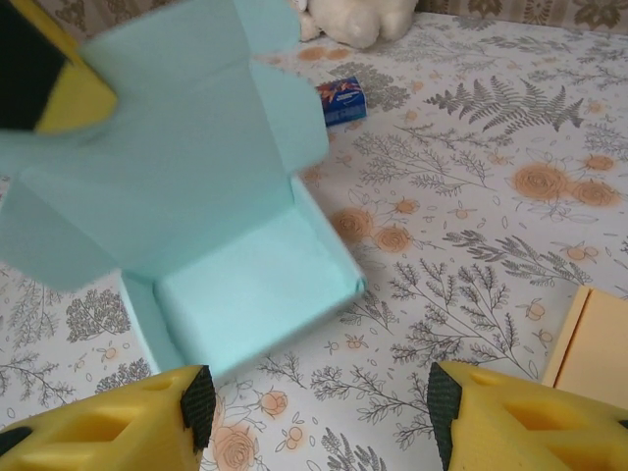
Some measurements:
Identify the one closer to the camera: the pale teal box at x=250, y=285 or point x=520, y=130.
pale teal box at x=250, y=285
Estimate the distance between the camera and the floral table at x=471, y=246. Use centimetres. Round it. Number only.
31
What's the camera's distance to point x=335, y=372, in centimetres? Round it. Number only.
27
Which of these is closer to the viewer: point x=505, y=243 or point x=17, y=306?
point x=505, y=243
